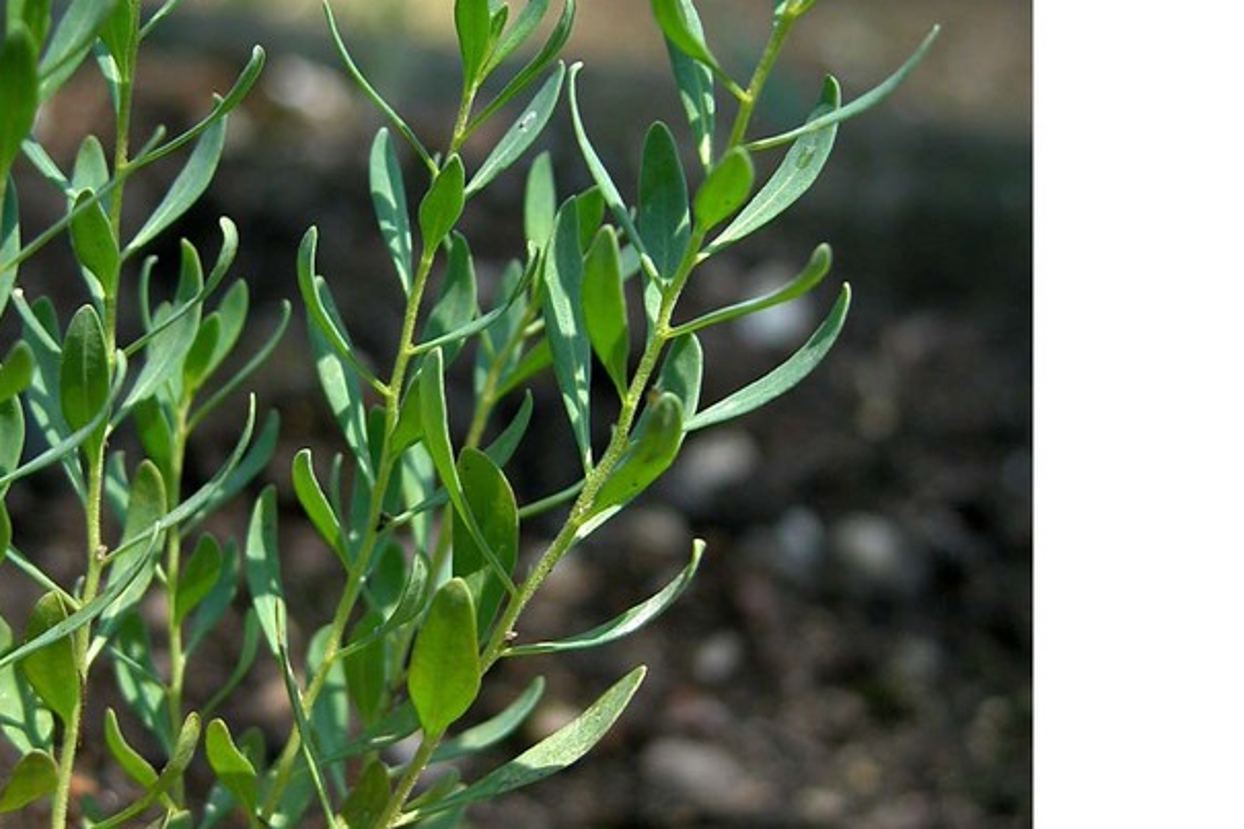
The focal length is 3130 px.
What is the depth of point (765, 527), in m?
0.588
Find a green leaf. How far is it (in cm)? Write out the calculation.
Position in the image: (570, 323)
Edges: (560, 204), (584, 465)
Size in the image = √((584 − 560)² + (465 − 204)²) = 262 px
Actual size ≈ 3.0 cm
Distance from the camera = focal length × actual size ÷ size in the image = 3130 × 3.0 ÷ 262 = 35.8 cm
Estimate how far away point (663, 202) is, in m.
0.356
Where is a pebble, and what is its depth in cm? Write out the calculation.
Position in the image: (704, 778)
Edges: (644, 755), (770, 803)
Size in the image = √((770 − 644)² + (803 − 755)²) = 135 px
Actual size ≈ 2.3 cm
Distance from the camera = focal length × actual size ÷ size in the image = 3130 × 2.3 ÷ 135 = 53.3 cm
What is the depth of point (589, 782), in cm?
52.0
